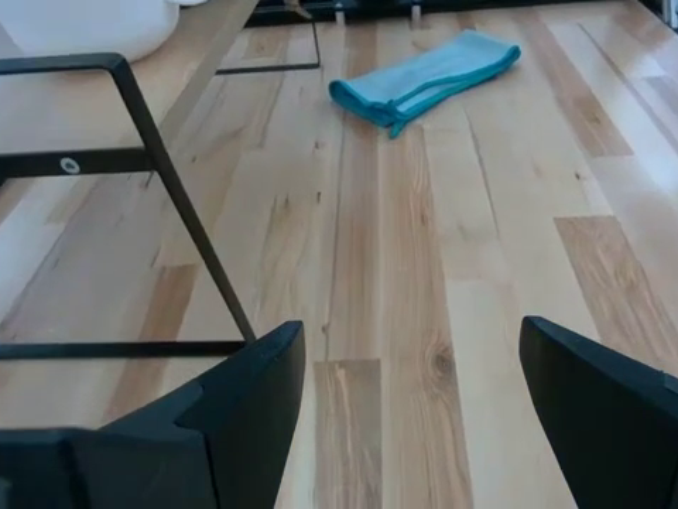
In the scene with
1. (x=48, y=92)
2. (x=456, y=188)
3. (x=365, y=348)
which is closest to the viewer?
(x=48, y=92)

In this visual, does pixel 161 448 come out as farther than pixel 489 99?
No

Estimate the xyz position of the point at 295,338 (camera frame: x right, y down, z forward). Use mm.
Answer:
(-9, 18, 97)

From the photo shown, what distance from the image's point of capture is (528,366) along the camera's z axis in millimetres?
99

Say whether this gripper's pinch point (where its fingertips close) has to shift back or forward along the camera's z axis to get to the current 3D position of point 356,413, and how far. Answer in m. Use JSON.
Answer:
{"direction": "forward", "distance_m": 0.144}

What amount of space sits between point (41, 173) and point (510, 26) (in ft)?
1.966

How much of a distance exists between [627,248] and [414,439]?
206 mm

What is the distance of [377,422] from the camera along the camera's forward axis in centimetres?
24.7

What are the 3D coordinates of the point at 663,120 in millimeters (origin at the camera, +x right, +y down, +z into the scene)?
(308, -127, 413)

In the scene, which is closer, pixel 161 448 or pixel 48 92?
pixel 161 448

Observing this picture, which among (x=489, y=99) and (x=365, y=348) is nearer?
(x=365, y=348)

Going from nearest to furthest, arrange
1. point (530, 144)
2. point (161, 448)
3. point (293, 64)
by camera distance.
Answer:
point (161, 448) < point (530, 144) < point (293, 64)

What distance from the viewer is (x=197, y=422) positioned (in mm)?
62

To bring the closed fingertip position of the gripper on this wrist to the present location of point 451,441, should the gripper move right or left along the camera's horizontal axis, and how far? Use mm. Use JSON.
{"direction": "right", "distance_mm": 42}

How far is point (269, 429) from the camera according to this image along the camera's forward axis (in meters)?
0.081

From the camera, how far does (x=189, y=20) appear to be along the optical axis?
27.8 centimetres

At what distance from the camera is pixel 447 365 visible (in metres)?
0.266

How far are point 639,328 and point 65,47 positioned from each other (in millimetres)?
344

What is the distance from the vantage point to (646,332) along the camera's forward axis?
0.861 ft

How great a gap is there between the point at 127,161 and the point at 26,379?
192mm

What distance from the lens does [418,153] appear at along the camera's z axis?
41.8cm

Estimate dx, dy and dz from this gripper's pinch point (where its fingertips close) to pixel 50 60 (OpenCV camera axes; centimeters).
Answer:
(-12.0, -8.9, 6.1)

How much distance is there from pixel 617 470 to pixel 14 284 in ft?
1.338

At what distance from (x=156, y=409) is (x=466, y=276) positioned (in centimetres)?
27.0

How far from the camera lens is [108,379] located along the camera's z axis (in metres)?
0.289

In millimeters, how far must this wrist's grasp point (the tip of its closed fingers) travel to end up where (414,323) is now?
185

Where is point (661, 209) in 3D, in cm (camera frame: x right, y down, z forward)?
(24.7, -3.4, 33.2)
